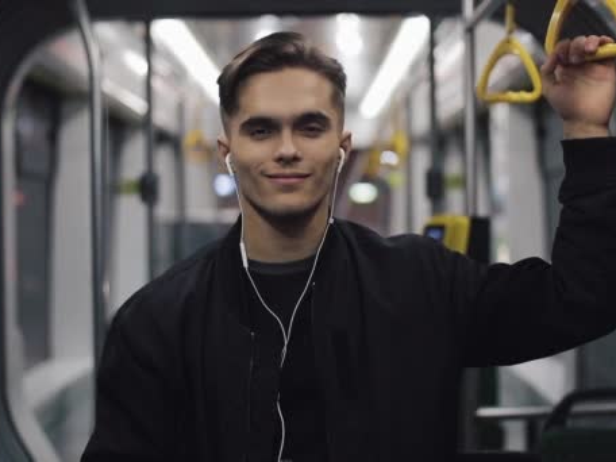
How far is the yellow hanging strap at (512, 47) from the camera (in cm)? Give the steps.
Edge pixels: (509, 3), (509, 102)
True size ~ 23.2 cm
Size in the image = 102 - 3 = 99 px
Focal length ~ 820 px
Depth = focal length * true size / size in the image = 820 * 23.2 / 99 = 192.2 cm
